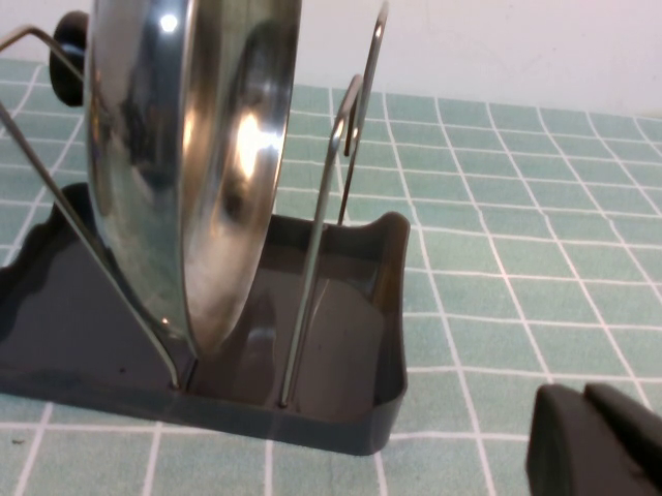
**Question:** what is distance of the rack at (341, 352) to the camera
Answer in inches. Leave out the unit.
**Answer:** 13.4

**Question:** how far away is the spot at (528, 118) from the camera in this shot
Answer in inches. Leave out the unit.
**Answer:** 23.5

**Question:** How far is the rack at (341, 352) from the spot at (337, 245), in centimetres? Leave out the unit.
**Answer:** 8.5

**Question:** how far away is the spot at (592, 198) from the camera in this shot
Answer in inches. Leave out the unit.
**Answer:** 19.8

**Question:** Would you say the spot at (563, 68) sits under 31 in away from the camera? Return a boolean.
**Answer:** true

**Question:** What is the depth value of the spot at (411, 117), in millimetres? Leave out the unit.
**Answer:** 568

